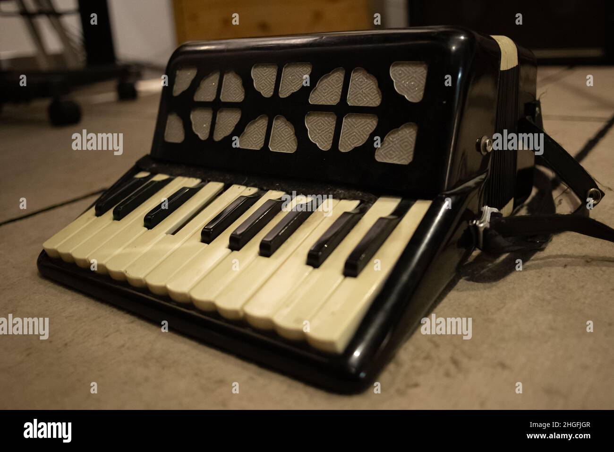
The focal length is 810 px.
Query: check: width of the black piano key located at column 374, row 239 < 20 mm?
Result: Yes
Query: What's the actual width across the white piano key located at column 362, row 289?
Result: 18 mm
Query: Estimate the actual length of the accordion located at column 313, row 195.
Result: 297 mm
Query: Please tell me the depth of the metal buckle located at column 482, row 223 as seen from the camera.
Result: 455 mm
Query: closer to camera: the accordion located at column 313, row 195 or the white piano key located at column 362, row 289?
Result: The white piano key
Query: What's the 3D distance the metal buckle located at column 482, row 223 to the accordion located at column 313, row 195?
Result: 101 mm
